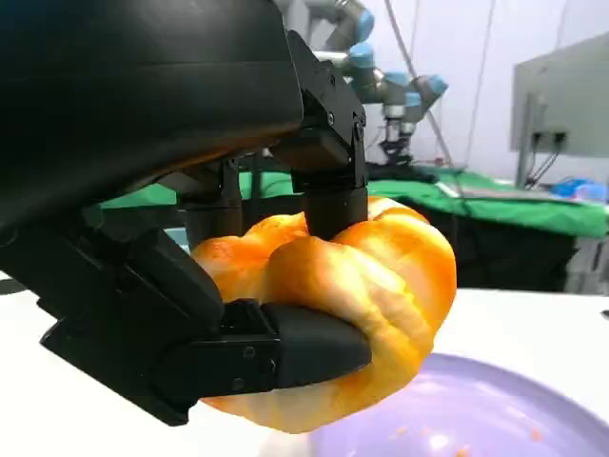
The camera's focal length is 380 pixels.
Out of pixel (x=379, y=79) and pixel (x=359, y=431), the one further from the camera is pixel (x=379, y=79).
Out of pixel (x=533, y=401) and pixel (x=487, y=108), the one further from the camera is pixel (x=487, y=108).
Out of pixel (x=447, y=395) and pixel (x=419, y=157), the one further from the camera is pixel (x=419, y=157).
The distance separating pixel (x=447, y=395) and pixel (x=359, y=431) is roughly 8.4 cm.
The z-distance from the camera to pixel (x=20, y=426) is 23.0 cm.
